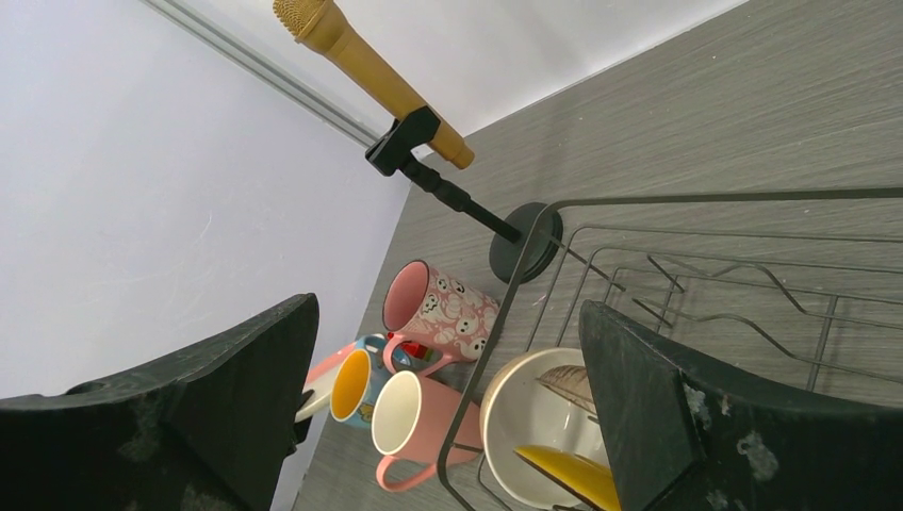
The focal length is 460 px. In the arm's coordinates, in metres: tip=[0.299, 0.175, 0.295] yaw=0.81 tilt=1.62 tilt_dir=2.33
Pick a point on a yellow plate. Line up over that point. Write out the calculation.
Yellow plate: at (581, 476)
Going straight down, the gripper lands at: (784, 491)
Error right in the image: about -0.042 m
Error up in the image: about -0.014 m, after correcting for the viewing angle (in raw pixels, the point is above the landing spot)
Image right, in the arm's axes = (cos(yaw), sin(yaw)) = (cos(0.81), sin(0.81)) = (0.689, 0.724)
Image up, in the arm's axes = (-sin(yaw), cos(yaw)) = (-0.724, 0.689)
Move = error right * image right + error up * image up = -0.042 * (0.689, 0.724) + (-0.014) * (-0.724, 0.689) = (-0.019, -0.040) m
Goal = tip + move = (0.299, 0.175) + (-0.019, -0.040) = (0.280, 0.135) m
Distance to move = sqrt((-0.019)^2 + (-0.040)^2) = 0.044 m
Lined up before moving (within 0.02 m)? 0.044 >= 0.02, so no
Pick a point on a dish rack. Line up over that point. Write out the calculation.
Dish rack: at (804, 298)
Going straight down, the gripper lands at: (784, 491)
Error right in the image: about 0.066 m
Error up in the image: about 0.112 m
Image right, in the arm's axes = (cos(yaw), sin(yaw)) = (cos(0.81), sin(0.81)) = (0.689, 0.724)
Image up, in the arm's axes = (-sin(yaw), cos(yaw)) = (-0.724, 0.689)
Move = error right * image right + error up * image up = 0.066 * (0.689, 0.724) + 0.112 * (-0.724, 0.689) = (-0.036, 0.125) m
Goal = tip + move = (0.299, 0.175) + (-0.036, 0.125) = (0.263, 0.300) m
Distance to move = sqrt((-0.036)^2 + 0.125^2) = 0.130 m
Lined up before moving (within 0.02 m)? 0.130 >= 0.02, so no
